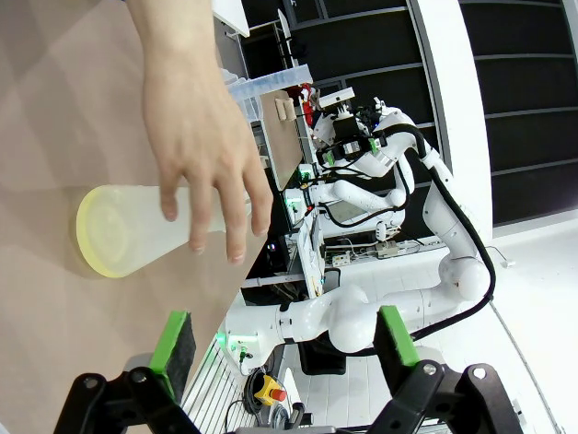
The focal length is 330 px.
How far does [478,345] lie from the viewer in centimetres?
278.8

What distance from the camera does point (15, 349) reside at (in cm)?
19.0

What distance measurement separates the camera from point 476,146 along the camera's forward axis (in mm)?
3934

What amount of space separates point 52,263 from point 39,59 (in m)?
0.215

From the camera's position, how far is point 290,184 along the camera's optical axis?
237.1cm

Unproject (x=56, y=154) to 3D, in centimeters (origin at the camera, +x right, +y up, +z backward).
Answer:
(-23.8, 6.6, -28.0)

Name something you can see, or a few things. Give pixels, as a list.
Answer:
- flask [131,233]

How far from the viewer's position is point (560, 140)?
3.726 m

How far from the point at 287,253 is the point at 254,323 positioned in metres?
2.097

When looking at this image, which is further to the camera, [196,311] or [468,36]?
[468,36]

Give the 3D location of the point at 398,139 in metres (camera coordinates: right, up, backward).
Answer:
(0.258, 0.182, -0.741)

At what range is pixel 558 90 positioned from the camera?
3435 millimetres

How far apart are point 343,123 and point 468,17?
4.171 metres

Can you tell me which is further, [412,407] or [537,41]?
[537,41]

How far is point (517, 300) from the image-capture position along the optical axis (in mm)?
3189

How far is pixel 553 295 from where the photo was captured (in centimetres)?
303.2

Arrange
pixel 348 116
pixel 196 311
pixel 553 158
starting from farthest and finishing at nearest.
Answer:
pixel 553 158
pixel 348 116
pixel 196 311
